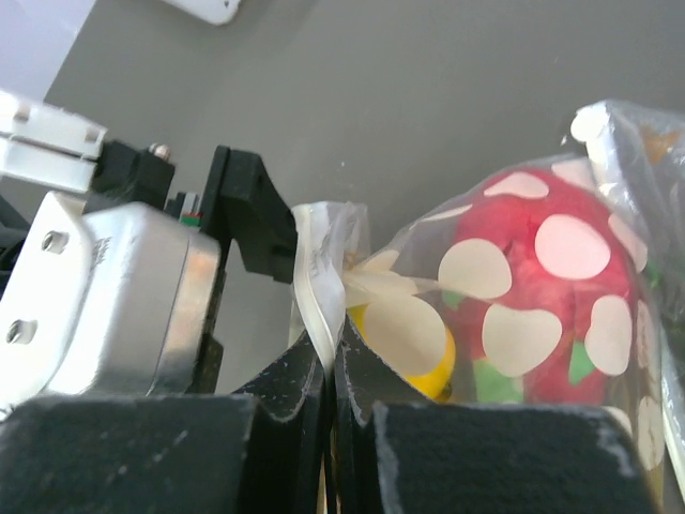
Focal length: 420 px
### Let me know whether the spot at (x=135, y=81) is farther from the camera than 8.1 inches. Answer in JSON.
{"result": true}

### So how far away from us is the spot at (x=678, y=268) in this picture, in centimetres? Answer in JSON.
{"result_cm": 20.2}

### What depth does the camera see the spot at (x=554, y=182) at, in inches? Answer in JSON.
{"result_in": 8.0}

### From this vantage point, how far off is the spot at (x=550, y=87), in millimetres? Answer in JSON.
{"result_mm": 280}

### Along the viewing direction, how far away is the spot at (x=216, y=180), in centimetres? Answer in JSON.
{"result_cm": 15.6}

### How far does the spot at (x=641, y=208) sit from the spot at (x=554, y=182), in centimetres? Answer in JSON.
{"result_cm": 5.2}

